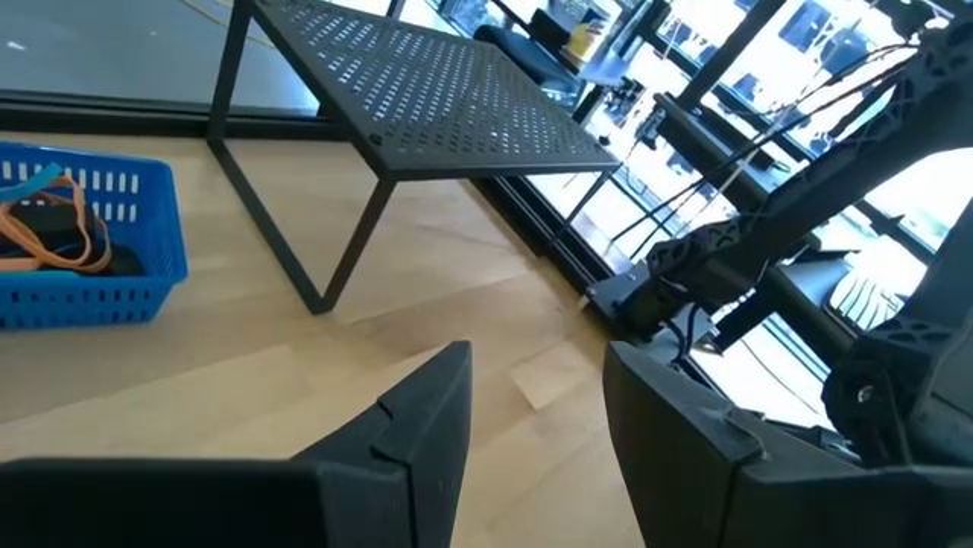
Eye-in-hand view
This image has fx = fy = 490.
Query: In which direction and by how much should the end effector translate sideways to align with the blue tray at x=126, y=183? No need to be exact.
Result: To be in line with the blue tray at x=126, y=183, the fingertips should slide 10 inches left.
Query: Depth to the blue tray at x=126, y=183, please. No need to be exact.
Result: In this image, the depth of the blue tray at x=126, y=183 is roughly 13 inches.
